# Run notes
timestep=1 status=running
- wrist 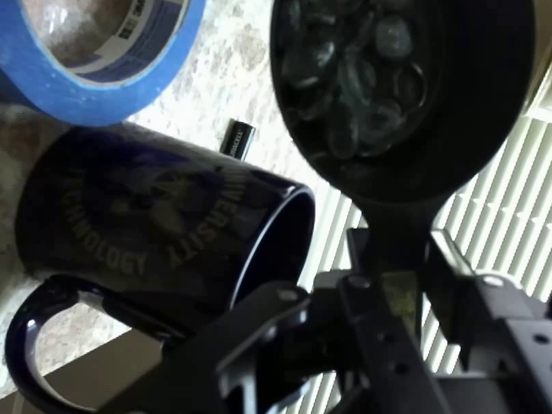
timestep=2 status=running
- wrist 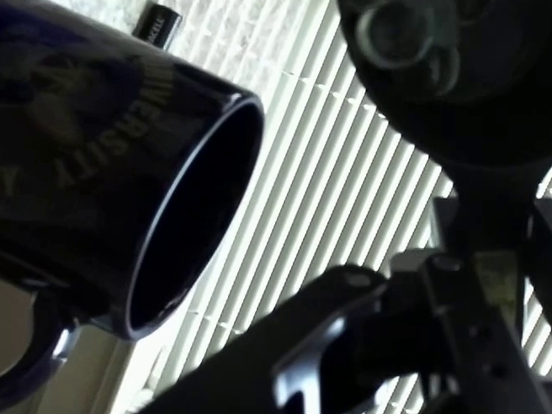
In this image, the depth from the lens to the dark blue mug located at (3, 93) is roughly 16 centimetres.
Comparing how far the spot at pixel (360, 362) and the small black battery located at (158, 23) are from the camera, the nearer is the spot at pixel (360, 362).
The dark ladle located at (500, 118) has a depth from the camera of 14 centimetres.
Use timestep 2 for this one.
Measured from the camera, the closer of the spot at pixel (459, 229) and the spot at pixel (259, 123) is the spot at pixel (459, 229).
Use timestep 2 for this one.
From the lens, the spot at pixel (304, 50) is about 67 centimetres away.
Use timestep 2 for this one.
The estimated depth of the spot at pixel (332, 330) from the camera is 11 centimetres.
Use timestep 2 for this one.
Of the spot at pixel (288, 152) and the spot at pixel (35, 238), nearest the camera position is the spot at pixel (35, 238).
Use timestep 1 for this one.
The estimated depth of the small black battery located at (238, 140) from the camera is 33 centimetres.
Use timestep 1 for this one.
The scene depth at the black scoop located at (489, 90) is 14 centimetres.
